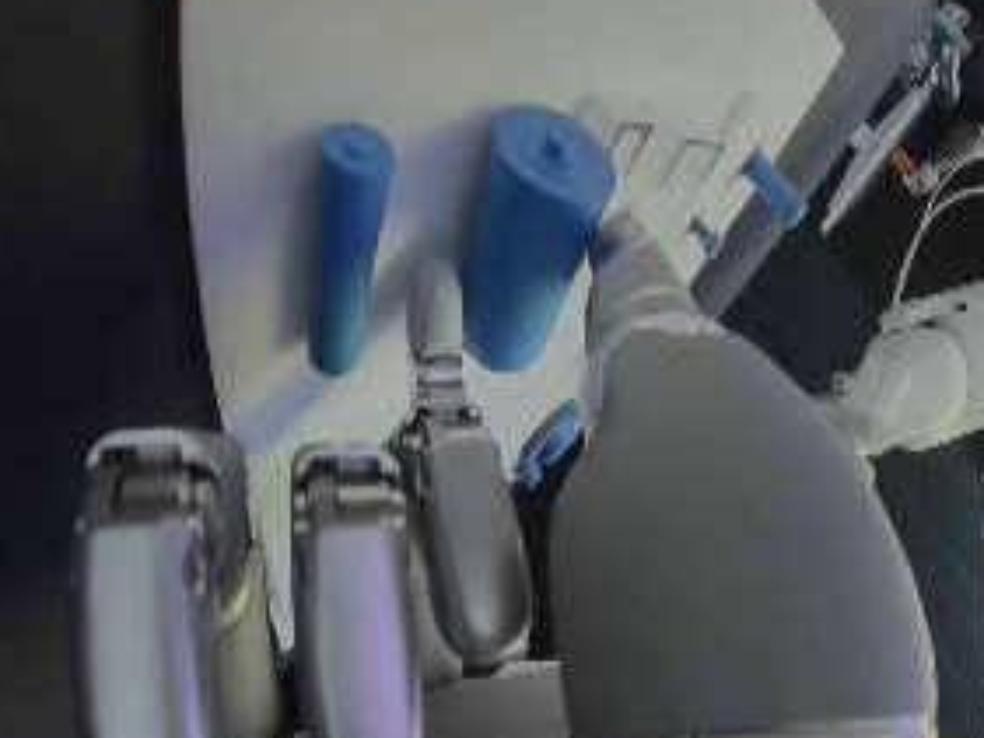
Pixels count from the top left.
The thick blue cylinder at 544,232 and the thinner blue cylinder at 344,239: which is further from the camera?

the thick blue cylinder

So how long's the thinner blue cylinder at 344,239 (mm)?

about 49 mm

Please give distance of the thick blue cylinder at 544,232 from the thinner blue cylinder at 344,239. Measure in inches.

about 2.0 in

